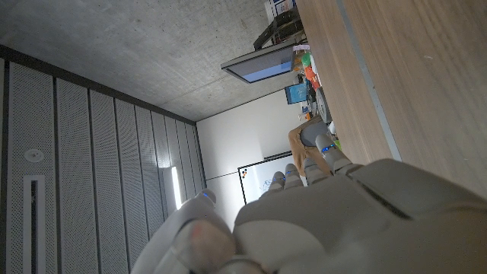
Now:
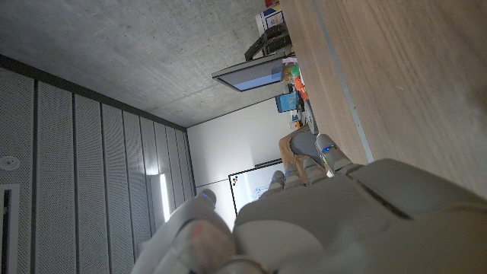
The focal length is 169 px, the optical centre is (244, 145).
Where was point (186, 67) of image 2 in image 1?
[194, 60]
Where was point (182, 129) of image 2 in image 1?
[191, 122]
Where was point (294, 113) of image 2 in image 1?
[304, 104]
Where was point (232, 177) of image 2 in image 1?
[241, 170]
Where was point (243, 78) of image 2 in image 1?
[253, 69]
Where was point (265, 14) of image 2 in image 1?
[274, 0]
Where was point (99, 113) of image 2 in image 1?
[113, 108]
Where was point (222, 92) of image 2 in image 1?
[231, 85]
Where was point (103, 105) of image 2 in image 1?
[117, 100]
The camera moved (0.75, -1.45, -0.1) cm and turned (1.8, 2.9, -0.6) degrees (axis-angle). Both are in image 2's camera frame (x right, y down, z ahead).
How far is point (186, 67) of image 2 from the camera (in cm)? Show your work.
In image 1: (194, 60)
Lens distortion: small, but non-square pixels can throw off triangulation
Estimated depth ≈ 144.7 cm
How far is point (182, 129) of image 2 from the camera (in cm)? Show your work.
In image 1: (191, 122)
Lens distortion: small
With the camera's turn undone = (191, 122) rotated by (-1.8, -2.9, 0.6) degrees = (182, 126)
Parallax in y = 126 - 129 = -3 px, too small to triangulate
Estimated depth ≈ 259.9 cm
